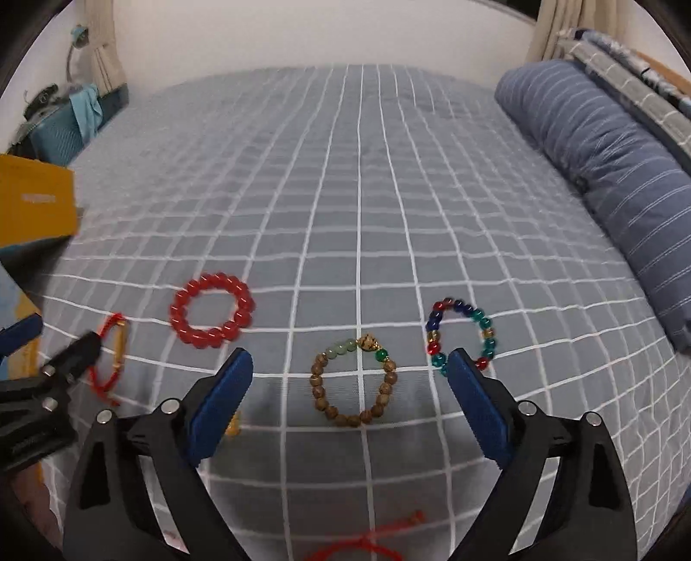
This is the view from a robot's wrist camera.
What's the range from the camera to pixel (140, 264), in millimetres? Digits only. 217
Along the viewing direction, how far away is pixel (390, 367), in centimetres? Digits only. 16.8
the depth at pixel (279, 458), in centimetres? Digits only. 12.8
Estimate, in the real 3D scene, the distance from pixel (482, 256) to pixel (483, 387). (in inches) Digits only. 7.7
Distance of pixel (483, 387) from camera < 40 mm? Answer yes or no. No
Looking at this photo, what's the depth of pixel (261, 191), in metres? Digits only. 0.305
